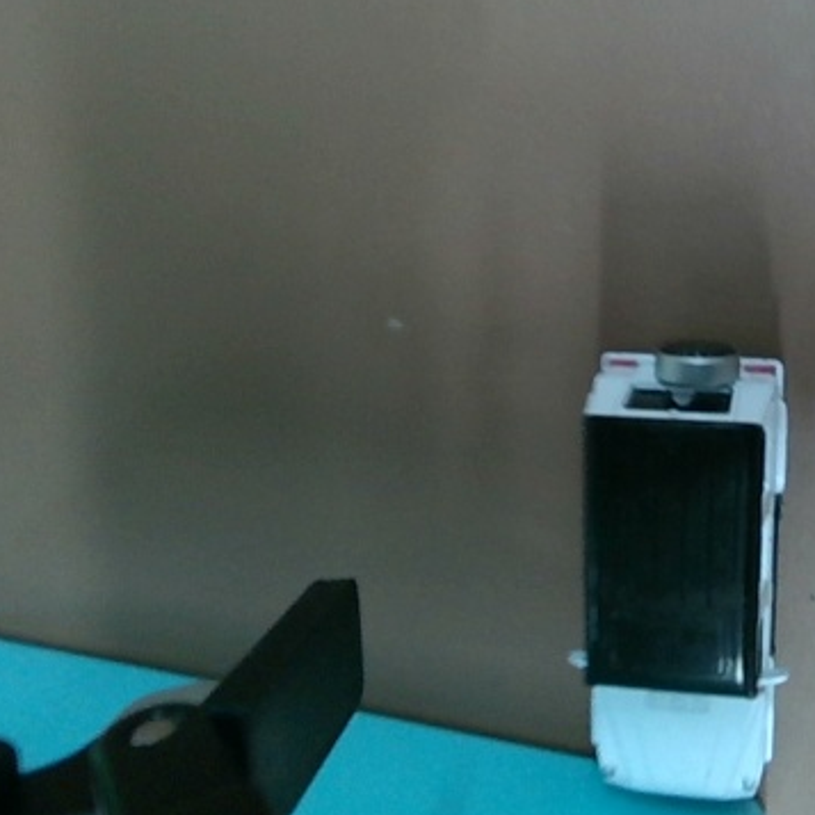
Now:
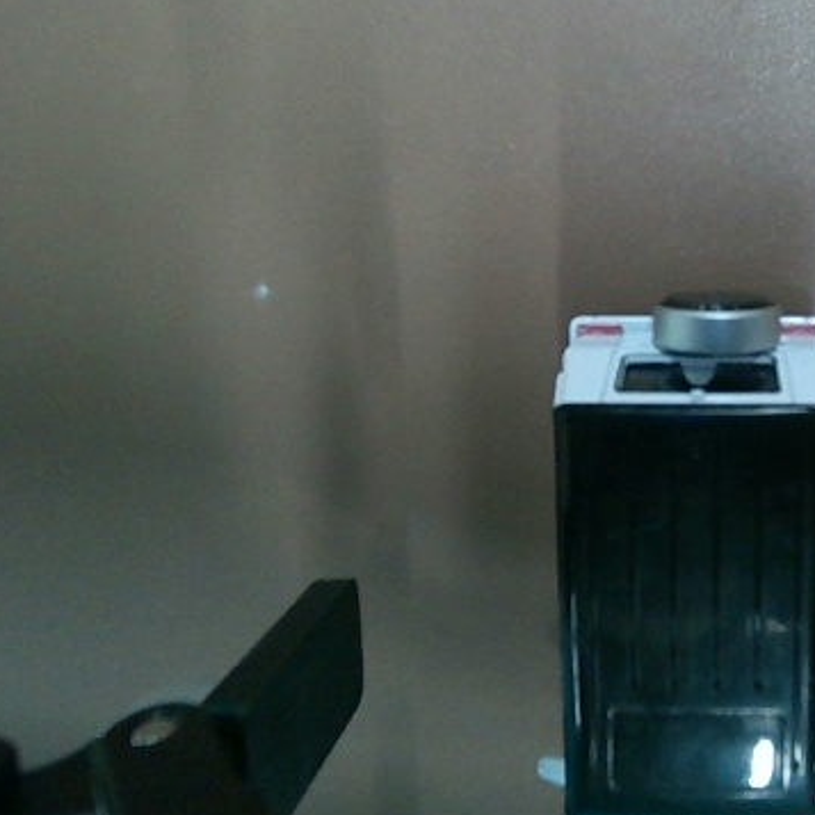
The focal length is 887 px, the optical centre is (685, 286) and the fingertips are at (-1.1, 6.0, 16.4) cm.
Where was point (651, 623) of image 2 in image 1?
[641, 558]
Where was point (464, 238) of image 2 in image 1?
[532, 288]
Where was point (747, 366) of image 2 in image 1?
[714, 394]
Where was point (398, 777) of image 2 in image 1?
[476, 649]
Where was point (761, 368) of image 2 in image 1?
[723, 396]
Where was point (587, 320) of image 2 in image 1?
[613, 356]
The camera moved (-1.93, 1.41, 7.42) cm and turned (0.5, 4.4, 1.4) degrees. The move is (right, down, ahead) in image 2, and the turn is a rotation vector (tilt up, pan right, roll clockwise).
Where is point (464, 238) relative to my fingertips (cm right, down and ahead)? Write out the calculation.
Same point in image 1: (532, 288)
Lens distortion: small
With the camera's turn undone = (532, 288) rotated by (-0.5, -4.4, -1.4) degrees = (461, 300)
Shift in y = 300 - 238 = 62 px
Pixels from centre = 300 - 286 = 14 px
Depth = (focal length * move down - pixels from centre * move ahead) / shift = (887 * 1.41 - 14 * 7.42) / 62 = (1250.67 - 103.88) / 62 = 1146.79 / 62 = 18.5 cm
Right of the camera = (x - centre x) * depth / focal length = (464 - 685) * 18.5 / 887 = -4.6 cm
Down from the camera = (y - centre y) * depth / focal length = (238 - 286) * 18.5 / 887 = -1.0 cm
From the fingertips = (right, down, depth) - fingertips = (-4.6, -1.0, 18.5) - (-1.1, 6.0, 16.4) = (-3.5, -7.0, 2.1) cm
Would closing now pinch that exact spot? no
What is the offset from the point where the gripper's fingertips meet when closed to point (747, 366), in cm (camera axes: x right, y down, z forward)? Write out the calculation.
Same point in image 1: (714, 394)
Lens distortion: small
With the camera's turn undone = (714, 394) rotated by (-0.5, -4.4, -1.4) degrees = (649, 402)
Shift in x = 649 - 747 = -98 px
Pixels from centre = 649 - 685 = -36 px
Depth = (focal length * move right - pixels from centre * move ahead) / shift = (887 * (-1.93) - (-36) * 7.42) / (-98) = (-1711.91 - (-267.12)) / (-98) = -1444.79 / (-98) = 14.7 cm
Right of the camera = (x - centre x) * depth / focal length = (747 - 685) * 14.7 / 887 = 1.0 cm
Down from the camera = (y - centre y) * depth / focal length = (366 - 286) * 14.7 / 887 = 1.3 cm
From the fingertips = (right, down, depth) - fingertips = (1.0, 1.3, 14.7) - (-1.1, 6.0, 16.4) = (2.1, -4.7, -1.7) cm
Would closing now pinch that exact spot? no
